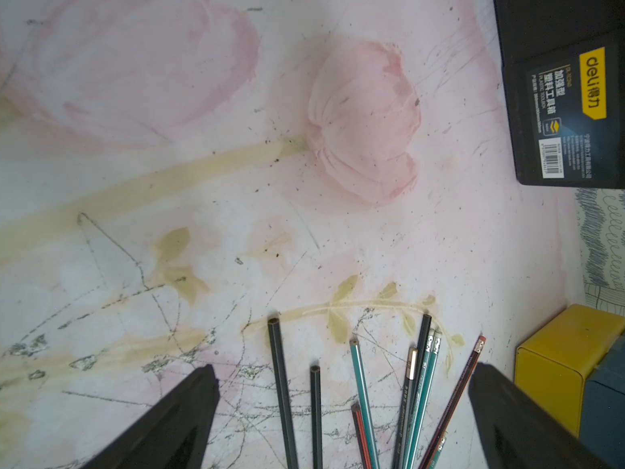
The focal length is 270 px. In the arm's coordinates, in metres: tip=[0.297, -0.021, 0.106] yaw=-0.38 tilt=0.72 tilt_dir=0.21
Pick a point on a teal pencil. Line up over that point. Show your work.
Teal pencil: at (353, 343)
Where the gripper would land: (260, 305)
Error right in the image: about 0.070 m
Error up in the image: about -0.042 m
Image right, in the arm's axes = (cos(yaw), sin(yaw)) = (cos(-0.38), sin(-0.38)) = (0.929, -0.371)
Image up, in the arm's axes = (-sin(yaw), cos(yaw)) = (0.371, 0.929)
Move = error right * image right + error up * image up = 0.070 * (0.929, -0.371) + (-0.042) * (0.371, 0.929) = (0.049, -0.065) m
New position = tip + move = (0.297, -0.021) + (0.049, -0.065) = (0.346, -0.086) m
Distance to move = sqrt(0.049^2 + (-0.065)^2) = 0.081 m
Lined up already (within 0.02 m)? 0.081 >= 0.02, so no
